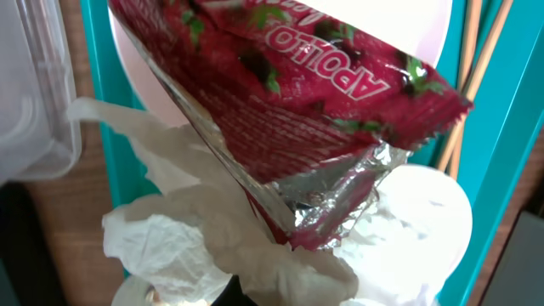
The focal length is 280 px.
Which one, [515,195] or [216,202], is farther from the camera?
[515,195]

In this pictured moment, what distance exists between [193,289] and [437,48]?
18.3cm

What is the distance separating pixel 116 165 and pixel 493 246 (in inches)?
13.25

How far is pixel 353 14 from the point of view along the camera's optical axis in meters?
0.17

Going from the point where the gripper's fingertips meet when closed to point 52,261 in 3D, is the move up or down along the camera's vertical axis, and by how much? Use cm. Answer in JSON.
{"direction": "down", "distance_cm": 5.1}

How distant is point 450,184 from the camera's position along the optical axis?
0.568ft

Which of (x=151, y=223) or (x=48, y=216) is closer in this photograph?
(x=151, y=223)

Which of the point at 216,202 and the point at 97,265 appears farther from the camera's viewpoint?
the point at 97,265

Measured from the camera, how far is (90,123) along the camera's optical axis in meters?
0.18

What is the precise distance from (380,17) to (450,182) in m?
0.11

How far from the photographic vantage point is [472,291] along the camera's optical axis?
28.4 cm

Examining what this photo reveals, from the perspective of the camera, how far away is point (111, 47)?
161 mm

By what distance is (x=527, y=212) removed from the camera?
0.25 metres

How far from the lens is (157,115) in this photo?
16.2cm

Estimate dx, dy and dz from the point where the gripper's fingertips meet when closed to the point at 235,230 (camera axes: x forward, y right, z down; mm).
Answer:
(7, -13, -5)

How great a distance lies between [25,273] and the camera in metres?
0.19

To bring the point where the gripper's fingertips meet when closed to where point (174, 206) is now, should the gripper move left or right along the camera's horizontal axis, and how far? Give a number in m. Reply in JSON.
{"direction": "left", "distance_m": 0.036}

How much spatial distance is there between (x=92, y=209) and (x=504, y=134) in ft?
1.05

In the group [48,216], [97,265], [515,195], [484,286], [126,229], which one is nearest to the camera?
[126,229]

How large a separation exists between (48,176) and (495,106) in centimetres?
32.4

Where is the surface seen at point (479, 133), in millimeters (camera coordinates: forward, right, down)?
(214, 162, -16)

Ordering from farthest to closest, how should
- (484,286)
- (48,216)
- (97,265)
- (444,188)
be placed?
(484,286) → (97,265) → (48,216) → (444,188)

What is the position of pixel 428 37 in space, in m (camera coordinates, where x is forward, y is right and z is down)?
(0.166, 0.094, -0.070)

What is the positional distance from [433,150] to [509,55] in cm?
8.2

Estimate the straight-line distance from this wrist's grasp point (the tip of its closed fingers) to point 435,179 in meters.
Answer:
0.13

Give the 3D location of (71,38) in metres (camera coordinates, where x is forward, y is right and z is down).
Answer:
(0.159, -0.117, -0.067)

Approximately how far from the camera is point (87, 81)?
16.8cm
